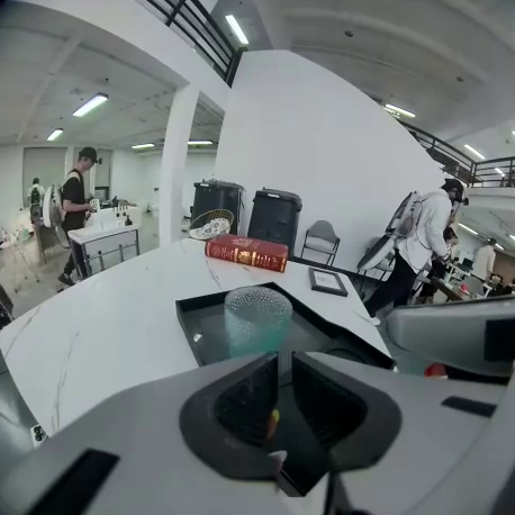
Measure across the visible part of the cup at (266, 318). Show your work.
Actual size ≈ 7.7 cm
Endpoints: (224, 323), (292, 315)
Size in the image = sqrt((292 - 224)^2 + (323 - 315)^2) = 68 px
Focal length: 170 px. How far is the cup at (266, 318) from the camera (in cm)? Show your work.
Depth = focal length * actual size / size in the image = 170 * 7.7 / 68 = 19.2 cm
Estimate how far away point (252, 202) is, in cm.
252.5
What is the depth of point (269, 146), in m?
2.212
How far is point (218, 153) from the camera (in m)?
2.359
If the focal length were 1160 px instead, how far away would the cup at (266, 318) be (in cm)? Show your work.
Depth = focal length * actual size / size in the image = 1160 * 7.7 / 68 = 131.4 cm
